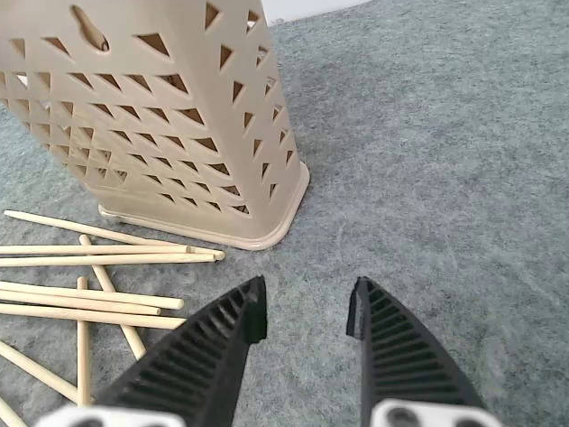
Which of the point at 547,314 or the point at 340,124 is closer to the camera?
the point at 547,314

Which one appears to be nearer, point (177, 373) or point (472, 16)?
point (177, 373)

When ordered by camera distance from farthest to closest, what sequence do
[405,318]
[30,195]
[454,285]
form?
[30,195] → [454,285] → [405,318]

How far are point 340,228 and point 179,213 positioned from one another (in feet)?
0.308

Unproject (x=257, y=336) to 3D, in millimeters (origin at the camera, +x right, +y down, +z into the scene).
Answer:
(-8, 36, 121)

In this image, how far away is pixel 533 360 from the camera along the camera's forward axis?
0.542ft

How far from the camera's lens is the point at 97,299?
229mm

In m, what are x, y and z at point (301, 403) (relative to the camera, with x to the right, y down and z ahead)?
(0.007, 0.082, 0.177)

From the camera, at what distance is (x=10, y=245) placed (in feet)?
0.928

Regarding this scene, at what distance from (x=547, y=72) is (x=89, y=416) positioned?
0.309 metres

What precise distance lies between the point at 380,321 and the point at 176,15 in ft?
0.372

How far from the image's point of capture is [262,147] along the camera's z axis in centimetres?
19.7

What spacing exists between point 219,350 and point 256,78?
0.408 ft

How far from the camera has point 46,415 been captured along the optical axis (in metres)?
0.200

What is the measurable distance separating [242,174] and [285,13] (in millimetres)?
296

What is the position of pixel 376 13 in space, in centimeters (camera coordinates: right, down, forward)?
(8.2, -17.8, 36.3)

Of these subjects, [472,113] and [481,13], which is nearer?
[472,113]

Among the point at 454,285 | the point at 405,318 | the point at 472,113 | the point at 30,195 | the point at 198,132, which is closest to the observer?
the point at 405,318

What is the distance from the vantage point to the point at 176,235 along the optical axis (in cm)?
25.3

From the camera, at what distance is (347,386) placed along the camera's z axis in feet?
0.578

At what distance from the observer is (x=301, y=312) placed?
7.94 inches

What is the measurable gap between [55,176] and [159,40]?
0.724ft

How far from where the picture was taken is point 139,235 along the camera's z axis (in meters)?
0.259
